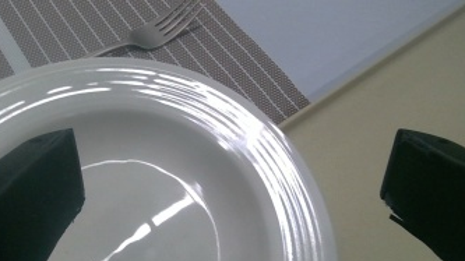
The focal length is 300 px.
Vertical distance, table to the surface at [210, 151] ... 24 mm
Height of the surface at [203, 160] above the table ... 19 mm
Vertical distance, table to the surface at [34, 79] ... 39 mm
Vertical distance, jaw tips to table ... 81 mm
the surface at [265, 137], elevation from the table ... 33 mm
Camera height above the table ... 178 mm
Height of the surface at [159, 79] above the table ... 35 mm
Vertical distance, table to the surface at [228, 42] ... 0 mm
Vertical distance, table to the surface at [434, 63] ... 0 mm
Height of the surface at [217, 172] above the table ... 20 mm
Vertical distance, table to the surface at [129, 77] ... 35 mm
